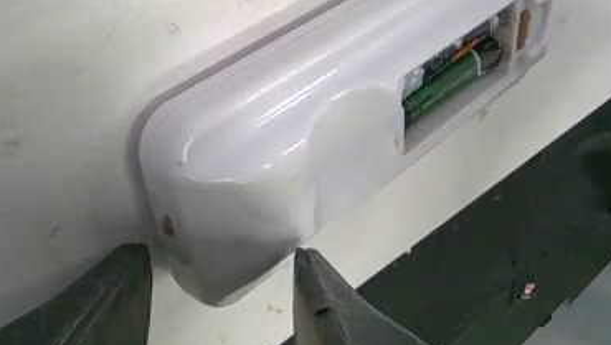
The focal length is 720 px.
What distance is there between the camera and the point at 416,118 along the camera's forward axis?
178mm

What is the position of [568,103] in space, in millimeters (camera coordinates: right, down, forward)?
(105, -28, 298)

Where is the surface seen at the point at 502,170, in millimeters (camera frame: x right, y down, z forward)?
(74, -1, 276)

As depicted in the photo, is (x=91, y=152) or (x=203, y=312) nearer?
(x=91, y=152)

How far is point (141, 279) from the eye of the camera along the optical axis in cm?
13.4

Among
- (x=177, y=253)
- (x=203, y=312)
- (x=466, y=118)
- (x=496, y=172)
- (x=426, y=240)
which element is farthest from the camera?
(x=496, y=172)

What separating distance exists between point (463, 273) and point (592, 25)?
107 millimetres

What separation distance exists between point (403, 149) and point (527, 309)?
0.224m

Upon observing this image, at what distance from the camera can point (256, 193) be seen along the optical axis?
0.448 feet

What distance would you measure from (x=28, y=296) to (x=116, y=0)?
0.189 feet

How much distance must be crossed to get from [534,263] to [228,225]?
0.788ft

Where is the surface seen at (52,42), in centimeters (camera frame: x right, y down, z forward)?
(-4.2, -2.2, 11.5)

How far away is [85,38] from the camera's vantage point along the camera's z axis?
0.120 meters

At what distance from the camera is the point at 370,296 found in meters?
0.234

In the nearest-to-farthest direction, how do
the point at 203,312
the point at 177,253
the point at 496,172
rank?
the point at 177,253
the point at 203,312
the point at 496,172

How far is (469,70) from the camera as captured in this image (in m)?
0.187

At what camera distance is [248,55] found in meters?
0.147

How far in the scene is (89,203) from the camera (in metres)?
0.134

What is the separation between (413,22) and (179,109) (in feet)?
0.191

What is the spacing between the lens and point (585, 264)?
1.343 feet

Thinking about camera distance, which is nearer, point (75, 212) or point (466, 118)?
point (75, 212)

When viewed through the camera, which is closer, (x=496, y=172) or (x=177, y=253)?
(x=177, y=253)
